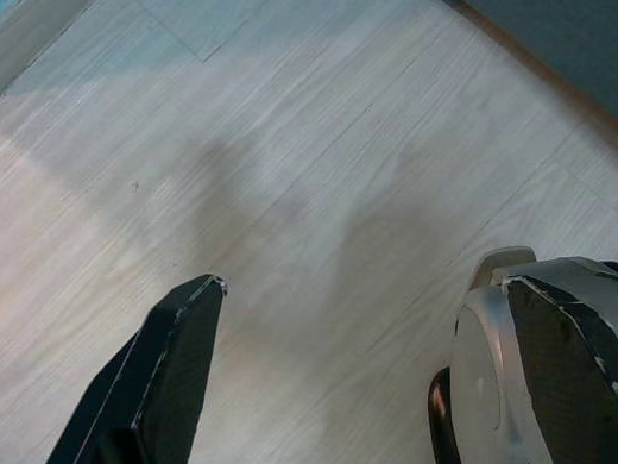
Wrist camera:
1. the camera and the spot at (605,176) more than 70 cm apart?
no
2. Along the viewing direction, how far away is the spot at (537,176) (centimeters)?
Relative to the camera, the spot at (537,176) sits at a depth of 52 cm.
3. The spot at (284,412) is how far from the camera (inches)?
The depth of the spot at (284,412) is 20 in.
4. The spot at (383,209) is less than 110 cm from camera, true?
yes
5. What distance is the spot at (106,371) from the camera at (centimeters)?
Looking through the camera, the spot at (106,371) is about 8 cm away.
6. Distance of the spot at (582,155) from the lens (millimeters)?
Relative to the camera, the spot at (582,155) sits at a depth of 516 mm.
